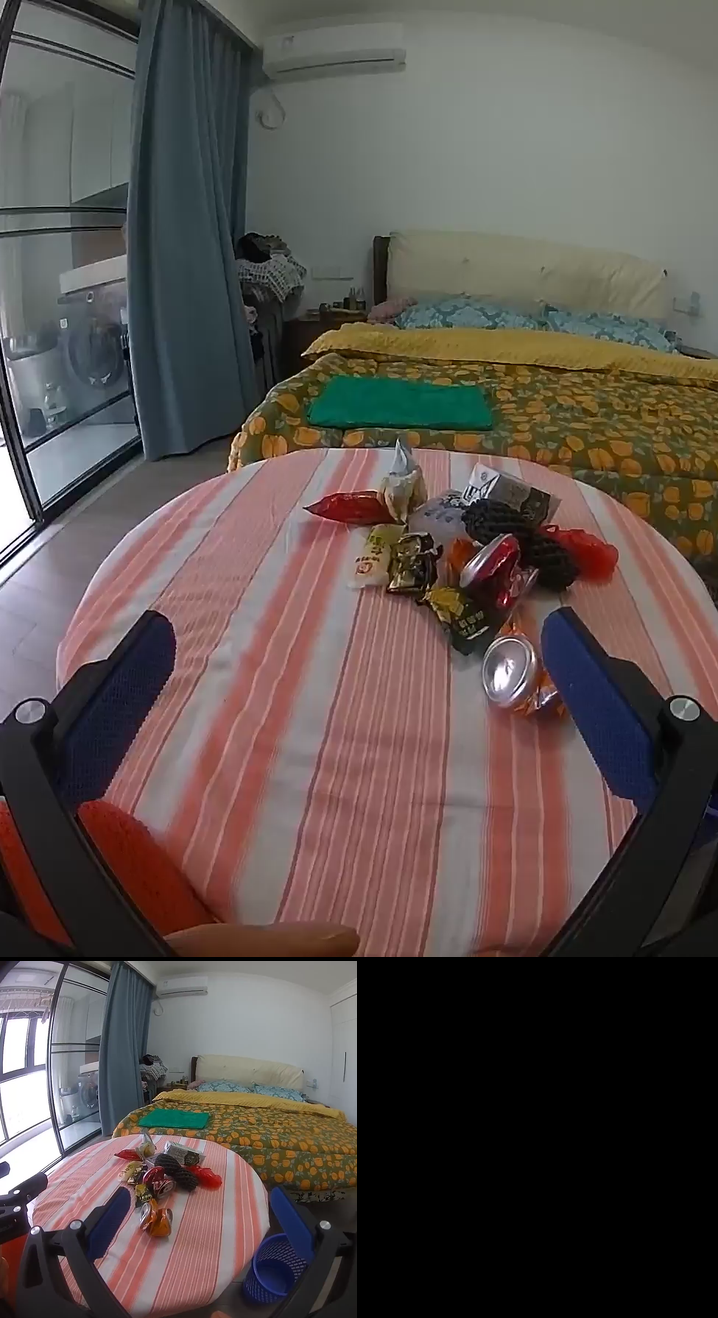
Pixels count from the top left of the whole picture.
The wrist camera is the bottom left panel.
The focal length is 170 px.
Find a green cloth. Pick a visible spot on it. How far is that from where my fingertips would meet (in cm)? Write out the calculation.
Where the fingertips would meet: pixel (201, 1189), depth ≈ 12.9 cm
Green cloth: pixel (175, 1120), depth ≈ 87.5 cm
Forward = object depth - fingertip depth = 87.5 - 12.9 = 74.6 cm
Right of the fingertips ≈ -13.1 cm
Down from the fingertips ≈ -15.4 cm
Straight-line distance = sqrt(forward^2 + right^2 + down^2) = sqrt(74.6^2 + (-13.1)^2 + (-15.4)^2) = 77.3 cm
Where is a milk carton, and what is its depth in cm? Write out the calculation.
Position in the image: (185, 1155)
Opposite edges: (164, 1148), (202, 1162)
Size in pixels = sqrt((202 - 164)^2 + (1162 - 1148)^2) = 40 px
Physical size ≈ 11.9 cm
Distance = focal length * physical size / size in pixels = 170 * 11.9 / 40 = 50.6 cm
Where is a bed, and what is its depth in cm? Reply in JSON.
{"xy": [281, 1137], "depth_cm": 73.3}
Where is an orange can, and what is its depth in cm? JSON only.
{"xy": [159, 1219], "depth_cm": 26.9}
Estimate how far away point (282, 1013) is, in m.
1.82
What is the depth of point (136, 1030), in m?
1.92
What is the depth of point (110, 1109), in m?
1.77
